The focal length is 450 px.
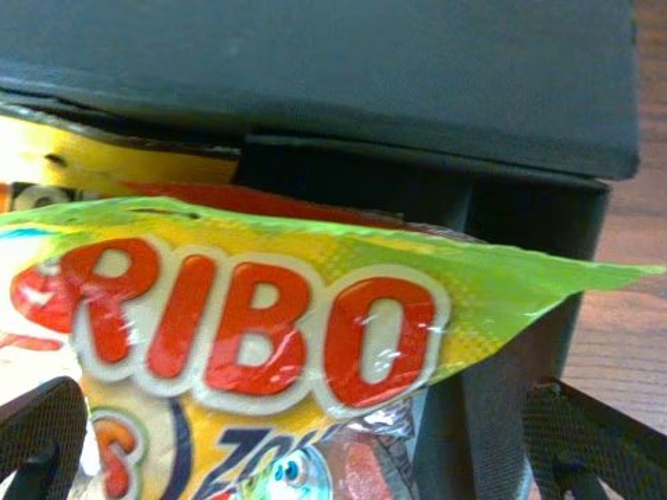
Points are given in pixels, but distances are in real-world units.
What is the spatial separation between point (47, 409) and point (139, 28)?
0.077 m

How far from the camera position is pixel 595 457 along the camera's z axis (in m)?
0.077

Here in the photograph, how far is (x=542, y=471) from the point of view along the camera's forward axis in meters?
0.092

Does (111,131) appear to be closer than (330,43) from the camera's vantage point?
No

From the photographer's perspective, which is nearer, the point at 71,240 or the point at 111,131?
the point at 71,240

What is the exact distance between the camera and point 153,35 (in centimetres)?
9.0

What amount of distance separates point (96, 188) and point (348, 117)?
8.3cm

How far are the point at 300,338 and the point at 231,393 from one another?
0.019 metres

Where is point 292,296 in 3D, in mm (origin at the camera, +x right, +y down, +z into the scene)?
(-9, 10, 97)

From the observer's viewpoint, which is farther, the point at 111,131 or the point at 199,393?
the point at 111,131

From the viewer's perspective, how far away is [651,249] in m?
0.182

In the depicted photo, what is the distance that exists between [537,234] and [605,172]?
27 mm

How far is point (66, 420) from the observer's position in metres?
0.085

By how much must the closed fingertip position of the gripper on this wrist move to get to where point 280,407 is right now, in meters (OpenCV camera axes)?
(-0.005, 0.000, 0.004)

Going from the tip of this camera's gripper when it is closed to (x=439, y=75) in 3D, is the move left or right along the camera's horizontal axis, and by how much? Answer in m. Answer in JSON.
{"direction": "right", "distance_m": 0.029}

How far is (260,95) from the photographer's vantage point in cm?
9.0

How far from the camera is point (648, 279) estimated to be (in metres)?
0.184

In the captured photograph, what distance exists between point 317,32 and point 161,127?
0.049 meters

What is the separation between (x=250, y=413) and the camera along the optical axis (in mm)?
98

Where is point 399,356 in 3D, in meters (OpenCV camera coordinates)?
(0.014, 0.023, 0.100)

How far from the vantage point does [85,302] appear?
0.093m

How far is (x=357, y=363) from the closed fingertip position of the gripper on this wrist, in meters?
0.016

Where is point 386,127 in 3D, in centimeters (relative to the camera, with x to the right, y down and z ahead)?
(1.1, -2.5, 9.3)
